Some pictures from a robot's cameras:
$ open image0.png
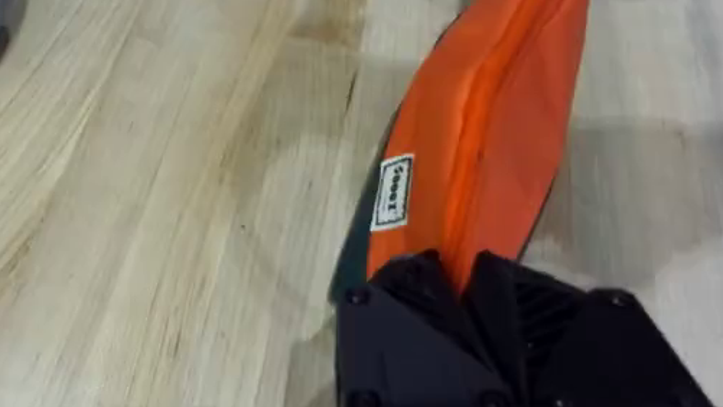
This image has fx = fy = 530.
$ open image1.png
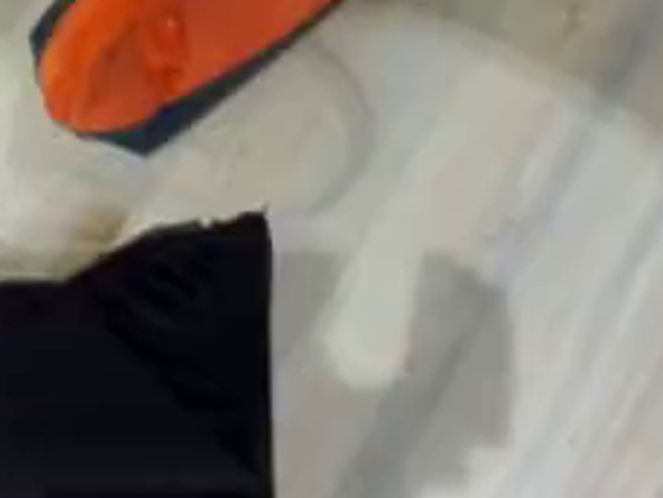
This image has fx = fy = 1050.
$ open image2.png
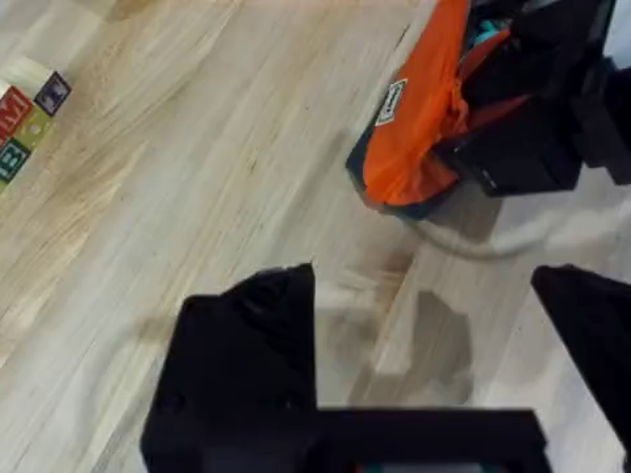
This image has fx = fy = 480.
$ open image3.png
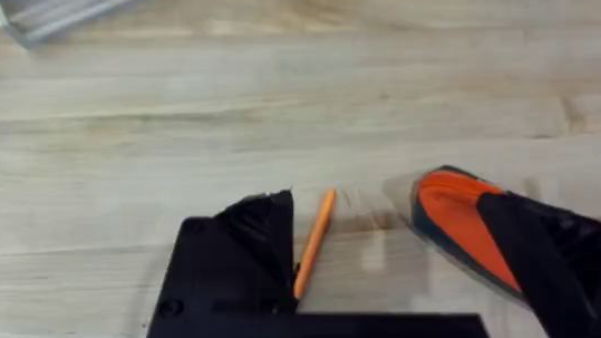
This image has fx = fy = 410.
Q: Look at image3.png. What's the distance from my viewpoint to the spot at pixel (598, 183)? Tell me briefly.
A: About 44.1 cm.
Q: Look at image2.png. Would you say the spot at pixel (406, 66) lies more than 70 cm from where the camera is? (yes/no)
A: no
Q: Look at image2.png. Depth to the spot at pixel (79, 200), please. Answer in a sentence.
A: That's 36.8 cm.
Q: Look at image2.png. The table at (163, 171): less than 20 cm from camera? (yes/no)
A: no
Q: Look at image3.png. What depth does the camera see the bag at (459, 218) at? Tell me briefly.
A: Around 37.9 cm.
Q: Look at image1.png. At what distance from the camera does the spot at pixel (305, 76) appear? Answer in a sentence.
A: The depth is 47.6 cm.
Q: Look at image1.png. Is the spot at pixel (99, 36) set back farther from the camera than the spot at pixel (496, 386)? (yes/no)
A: no
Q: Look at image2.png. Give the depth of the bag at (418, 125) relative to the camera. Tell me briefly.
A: Around 30.8 cm.
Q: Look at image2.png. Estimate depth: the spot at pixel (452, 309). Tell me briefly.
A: Somewhere near 36.7 cm.
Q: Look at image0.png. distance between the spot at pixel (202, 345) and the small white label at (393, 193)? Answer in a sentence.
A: I get 11.2 cm.
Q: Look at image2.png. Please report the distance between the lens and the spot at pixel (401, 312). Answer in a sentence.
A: It's 36.4 cm away.
